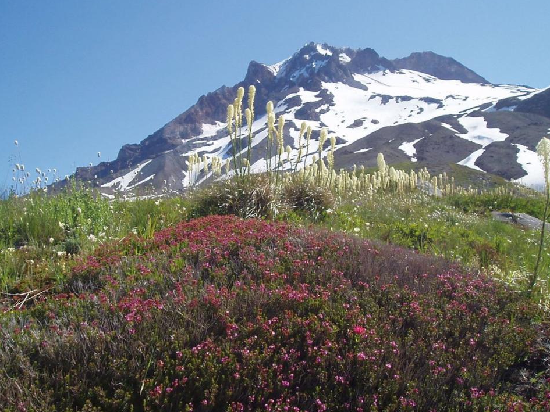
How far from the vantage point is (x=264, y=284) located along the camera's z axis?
3.57 m

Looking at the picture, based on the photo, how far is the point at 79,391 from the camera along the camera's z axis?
2.44m

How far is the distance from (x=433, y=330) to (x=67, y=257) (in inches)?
186

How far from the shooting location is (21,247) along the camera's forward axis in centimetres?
580

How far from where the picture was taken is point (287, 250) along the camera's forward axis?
14.8 ft

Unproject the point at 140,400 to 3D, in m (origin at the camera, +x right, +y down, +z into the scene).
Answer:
(-0.85, 1.24, 2.53)

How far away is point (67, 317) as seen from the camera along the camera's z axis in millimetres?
3208

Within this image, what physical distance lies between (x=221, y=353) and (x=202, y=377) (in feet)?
0.63

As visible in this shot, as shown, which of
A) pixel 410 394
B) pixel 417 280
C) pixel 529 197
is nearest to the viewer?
pixel 410 394

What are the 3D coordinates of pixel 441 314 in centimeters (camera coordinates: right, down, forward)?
(138, 91, 335)

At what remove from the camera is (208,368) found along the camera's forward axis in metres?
2.59

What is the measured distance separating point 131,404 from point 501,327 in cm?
289

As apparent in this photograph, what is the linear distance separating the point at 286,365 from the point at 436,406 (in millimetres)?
997

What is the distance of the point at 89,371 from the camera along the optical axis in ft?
8.45

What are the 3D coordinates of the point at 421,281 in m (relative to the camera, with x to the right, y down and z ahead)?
(1.48, 0.77, 4.09)

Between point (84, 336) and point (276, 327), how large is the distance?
1336 millimetres

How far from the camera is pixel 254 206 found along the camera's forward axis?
25.8 ft

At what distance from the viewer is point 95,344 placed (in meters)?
2.70

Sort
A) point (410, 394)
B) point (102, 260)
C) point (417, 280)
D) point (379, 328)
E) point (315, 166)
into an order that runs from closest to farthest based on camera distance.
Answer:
point (410, 394)
point (379, 328)
point (417, 280)
point (102, 260)
point (315, 166)

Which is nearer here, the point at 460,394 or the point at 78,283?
the point at 460,394

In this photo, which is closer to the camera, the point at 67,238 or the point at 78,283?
the point at 78,283

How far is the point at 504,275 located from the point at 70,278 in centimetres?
510
